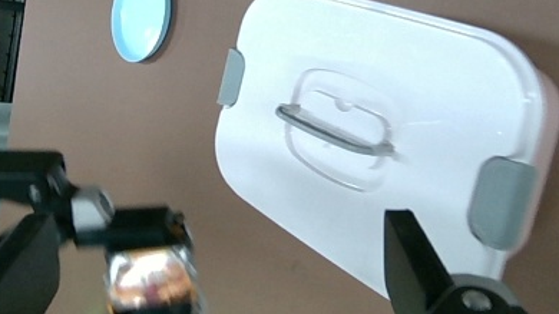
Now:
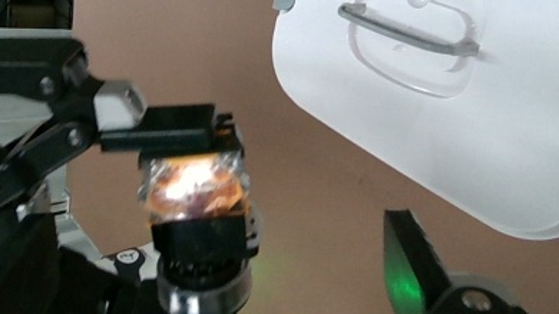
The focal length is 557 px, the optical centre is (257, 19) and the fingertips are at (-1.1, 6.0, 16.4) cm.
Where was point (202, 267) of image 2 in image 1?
out of view
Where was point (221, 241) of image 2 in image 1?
out of view
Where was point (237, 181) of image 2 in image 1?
[186, 272]
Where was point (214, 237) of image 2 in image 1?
out of view
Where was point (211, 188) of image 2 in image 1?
[164, 277]
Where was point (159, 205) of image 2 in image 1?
[121, 293]
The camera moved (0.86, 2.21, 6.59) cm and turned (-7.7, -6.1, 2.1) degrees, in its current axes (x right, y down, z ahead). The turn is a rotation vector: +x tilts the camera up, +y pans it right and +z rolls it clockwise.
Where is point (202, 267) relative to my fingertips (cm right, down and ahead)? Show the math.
In image 1: out of view, so can't triangulate
Depth ≈ 16.8 cm
Right of the camera = (x - centre x) · depth / focal length = (202 - 257) · 16.8 / 557 = -1.7 cm
Down from the camera = (y - centre y) · depth / focal length = (267 - 19) · 16.8 / 557 = 7.5 cm
From the fingertips = (right, down, depth) - fingertips = (-1.7, 7.5, 16.8) - (-1.1, 6.0, 16.4) = (-0.6, 1.5, 0.4) cm
Between the fingers? maybe
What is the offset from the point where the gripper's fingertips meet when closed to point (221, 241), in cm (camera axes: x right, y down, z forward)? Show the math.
In image 1: out of view, so can't triangulate
Depth ≈ 16.4 cm
Right of the camera = (x - centre x) · depth / focal length = (221 - 257) · 16.4 / 557 = -1.1 cm
Down from the camera = (y - centre y) · depth / focal length = (241 - 19) · 16.4 / 557 = 6.5 cm
From the fingertips = (right, down, depth) - fingertips = (-1.1, 6.5, 16.4) - (-1.1, 6.0, 16.4) = (0.0, 0.5, 0.0) cm
Between the fingers? yes
